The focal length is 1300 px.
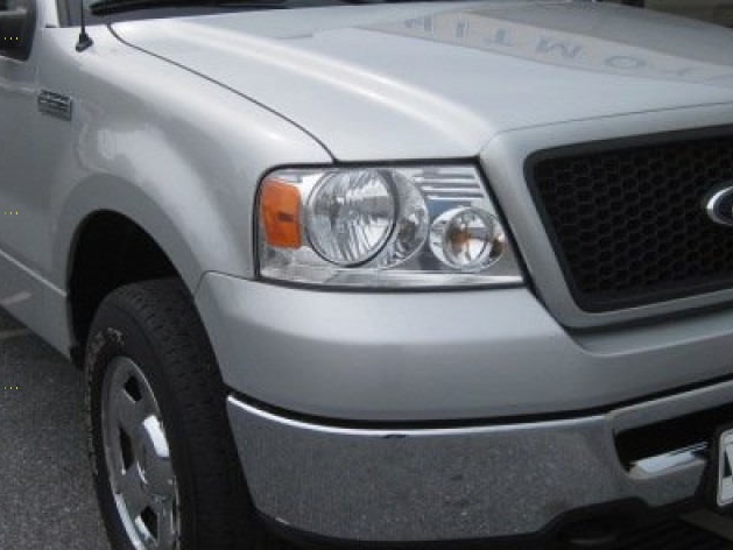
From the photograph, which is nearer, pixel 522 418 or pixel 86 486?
pixel 522 418

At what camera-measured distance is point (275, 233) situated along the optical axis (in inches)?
96.9

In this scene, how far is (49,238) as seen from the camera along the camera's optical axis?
343cm

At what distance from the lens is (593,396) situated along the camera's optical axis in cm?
239

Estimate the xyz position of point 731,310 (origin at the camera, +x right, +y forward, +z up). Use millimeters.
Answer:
(743, 2641, -72)

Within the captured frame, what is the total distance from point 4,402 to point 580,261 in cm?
282

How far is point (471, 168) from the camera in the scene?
95.7 inches

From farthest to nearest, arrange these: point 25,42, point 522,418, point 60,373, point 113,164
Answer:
point 60,373
point 25,42
point 113,164
point 522,418

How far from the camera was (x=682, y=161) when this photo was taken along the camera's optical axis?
2.60m

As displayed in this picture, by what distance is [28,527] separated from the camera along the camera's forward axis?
3602 mm

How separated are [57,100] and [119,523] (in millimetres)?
1084

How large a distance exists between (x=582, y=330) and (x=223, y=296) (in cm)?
69

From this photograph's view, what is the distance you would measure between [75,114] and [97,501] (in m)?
1.05

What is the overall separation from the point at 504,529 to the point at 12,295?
2004mm

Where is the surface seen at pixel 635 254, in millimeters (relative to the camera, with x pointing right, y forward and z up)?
(528, 2540, 40)

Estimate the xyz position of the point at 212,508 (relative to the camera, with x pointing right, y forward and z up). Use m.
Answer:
(-0.32, 2.68, -0.48)

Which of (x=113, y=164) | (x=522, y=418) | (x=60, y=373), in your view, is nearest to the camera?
(x=522, y=418)

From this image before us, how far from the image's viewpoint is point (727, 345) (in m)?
2.55

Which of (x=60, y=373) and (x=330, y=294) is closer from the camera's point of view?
(x=330, y=294)

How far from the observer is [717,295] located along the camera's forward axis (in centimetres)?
260

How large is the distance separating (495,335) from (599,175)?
0.41m

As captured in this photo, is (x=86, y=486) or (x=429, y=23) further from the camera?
(x=86, y=486)

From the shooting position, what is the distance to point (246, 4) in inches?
138
